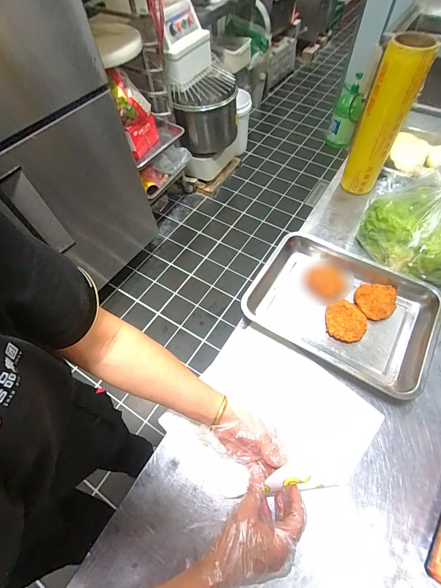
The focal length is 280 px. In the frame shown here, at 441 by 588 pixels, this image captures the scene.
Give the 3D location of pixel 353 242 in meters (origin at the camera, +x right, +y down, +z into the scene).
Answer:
(0.333, -0.126, 0.689)

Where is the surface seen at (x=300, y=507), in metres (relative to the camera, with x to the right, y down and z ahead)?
(0.104, 0.277, 0.348)

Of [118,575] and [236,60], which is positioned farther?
[236,60]

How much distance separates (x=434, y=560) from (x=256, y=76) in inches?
112.42

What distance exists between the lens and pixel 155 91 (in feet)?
4.928

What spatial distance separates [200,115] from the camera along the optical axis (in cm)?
165.1

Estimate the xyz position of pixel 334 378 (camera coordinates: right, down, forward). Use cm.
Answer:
(21.8, 16.2, 51.7)

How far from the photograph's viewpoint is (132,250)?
1.729m

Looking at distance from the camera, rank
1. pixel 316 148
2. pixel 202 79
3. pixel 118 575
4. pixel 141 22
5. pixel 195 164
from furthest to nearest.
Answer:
pixel 316 148
pixel 195 164
pixel 202 79
pixel 141 22
pixel 118 575

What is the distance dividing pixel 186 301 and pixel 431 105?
63.29 inches

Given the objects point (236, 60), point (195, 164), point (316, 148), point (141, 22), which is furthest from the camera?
point (316, 148)

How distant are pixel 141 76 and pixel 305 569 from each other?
1.885m

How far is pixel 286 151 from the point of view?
2266 millimetres

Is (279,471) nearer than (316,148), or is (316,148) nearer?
(279,471)

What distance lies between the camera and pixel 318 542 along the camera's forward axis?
39.0 centimetres

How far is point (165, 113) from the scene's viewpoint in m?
1.584

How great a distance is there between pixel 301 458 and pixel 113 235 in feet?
5.375

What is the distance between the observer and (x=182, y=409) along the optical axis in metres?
0.407

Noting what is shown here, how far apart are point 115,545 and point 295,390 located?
37.2cm

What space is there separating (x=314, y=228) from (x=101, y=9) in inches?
55.02

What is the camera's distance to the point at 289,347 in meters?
0.555

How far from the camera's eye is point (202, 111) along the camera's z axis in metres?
1.626
